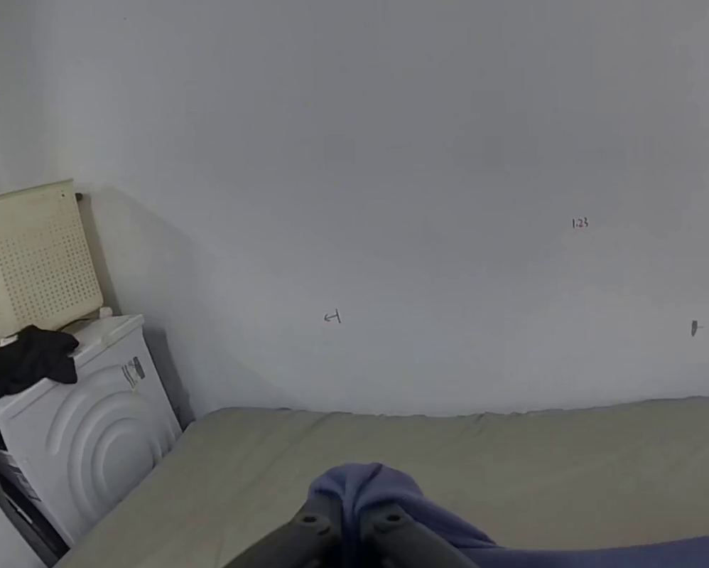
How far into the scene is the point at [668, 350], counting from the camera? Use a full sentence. Measured from the camera, the point at [668, 350] is 84.2 centimeters away.
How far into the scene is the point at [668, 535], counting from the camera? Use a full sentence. Measured from the camera, the point at [668, 535] is 47.2 centimeters away.
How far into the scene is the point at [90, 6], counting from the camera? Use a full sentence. Measured from the camera, the point at [90, 6] is 97.1 centimeters away.
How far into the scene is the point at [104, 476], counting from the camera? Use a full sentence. Measured from the camera, the point at [104, 476] is 88.2 centimeters away.
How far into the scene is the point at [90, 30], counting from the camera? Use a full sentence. Measured from the camera, the point at [90, 30] is 100.0 centimeters away.
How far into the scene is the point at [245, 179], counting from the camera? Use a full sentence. Measured from the camera, the point at [245, 179] is 102.8 centimeters away.
